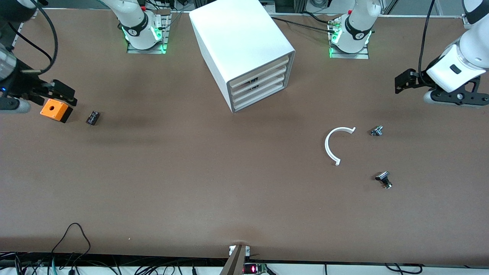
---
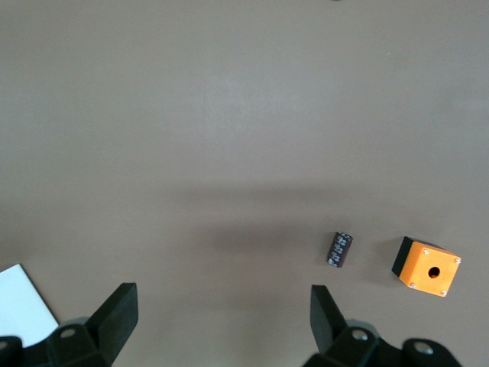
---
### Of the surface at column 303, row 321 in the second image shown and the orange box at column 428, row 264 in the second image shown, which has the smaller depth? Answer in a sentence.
It's the orange box at column 428, row 264 in the second image shown.

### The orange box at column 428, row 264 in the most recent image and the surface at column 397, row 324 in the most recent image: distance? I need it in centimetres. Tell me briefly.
16.7 centimeters or so.

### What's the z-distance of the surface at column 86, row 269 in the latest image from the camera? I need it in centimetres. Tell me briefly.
59.1 centimeters or so.

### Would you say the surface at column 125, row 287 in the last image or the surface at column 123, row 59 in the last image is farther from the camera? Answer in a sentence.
The surface at column 123, row 59 in the last image is deeper.

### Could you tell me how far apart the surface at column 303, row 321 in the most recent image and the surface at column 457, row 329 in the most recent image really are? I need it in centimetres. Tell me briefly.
About 31.6 centimeters.

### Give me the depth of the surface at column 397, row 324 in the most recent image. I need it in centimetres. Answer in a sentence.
The camera is 59.8 centimeters from the surface at column 397, row 324 in the most recent image.

